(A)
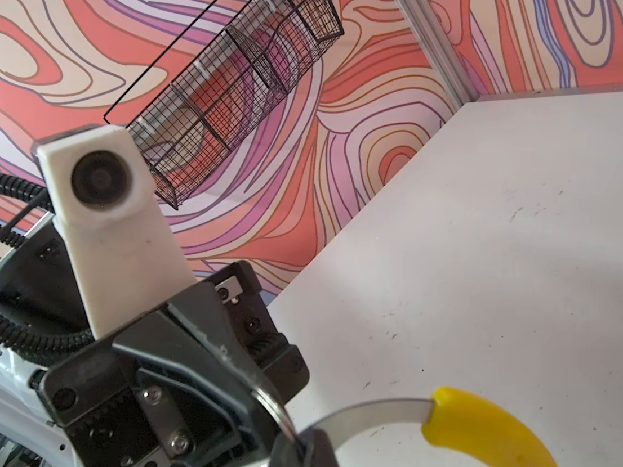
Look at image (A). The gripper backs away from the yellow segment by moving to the left.
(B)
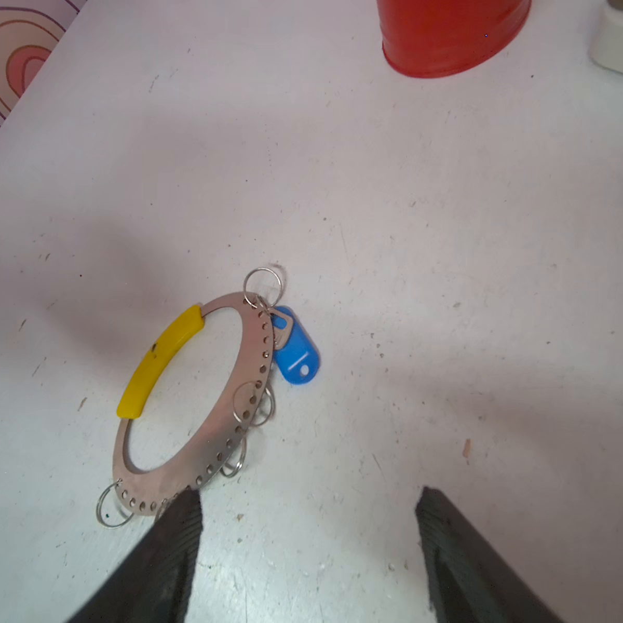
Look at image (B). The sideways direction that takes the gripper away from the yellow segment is right.
